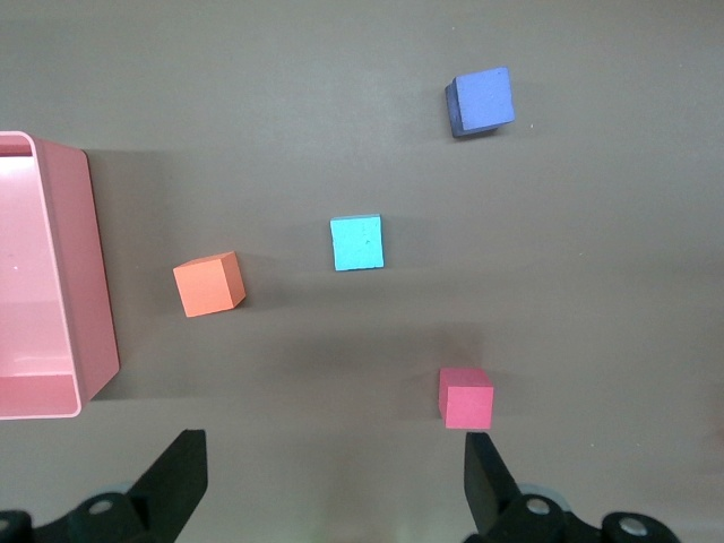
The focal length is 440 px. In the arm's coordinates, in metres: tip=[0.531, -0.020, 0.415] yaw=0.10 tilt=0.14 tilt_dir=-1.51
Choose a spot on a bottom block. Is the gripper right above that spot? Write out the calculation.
Bottom block: pixel (466, 387)
Spot straight below the gripper: (358, 259)
Gap right in the image ≈ 0.133 m
Gap up in the image ≈ -0.167 m
Image right, in the arm's axes = (cos(yaw), sin(yaw)) = (cos(0.10), sin(0.10)) = (0.995, 0.100)
Image up, in the arm's axes = (-sin(yaw), cos(yaw)) = (-0.100, 0.995)
Move = gap right × image right + gap up × image up = 0.133 × (0.995, 0.100) + (-0.167) × (-0.100, 0.995) = (0.149, -0.153) m
Target = tip + move = (0.531, -0.020) + (0.149, -0.153) = (0.680, -0.173) m
Distance to move = √(0.149² + (-0.153)²) = 0.214 m
Lined up (within 0.02 m)? 0.214 ≥ 0.02, so no
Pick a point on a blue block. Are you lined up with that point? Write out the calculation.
Blue block: pixel (479, 96)
Spot straight below the gripper: (358, 259)
Gap right in the image ≈ 0.138 m
Gap up in the image ≈ 0.178 m
Image right, in the arm's axes = (cos(yaw), sin(yaw)) = (cos(0.10), sin(0.10)) = (0.995, 0.100)
Image up, in the arm's axes = (-sin(yaw), cos(yaw)) = (-0.100, 0.995)
Move = gap right × image right + gap up × image up = 0.138 × (0.995, 0.100) + 0.178 × (-0.100, 0.995) = (0.120, 0.191) m
Target = tip + move = (0.531, -0.020) + (0.120, 0.191) = (0.651, 0.171) m
Distance to move = √(0.120² + 0.191²) = 0.226 m
Lined up (within 0.02 m)? 0.226 ≥ 0.02, so no
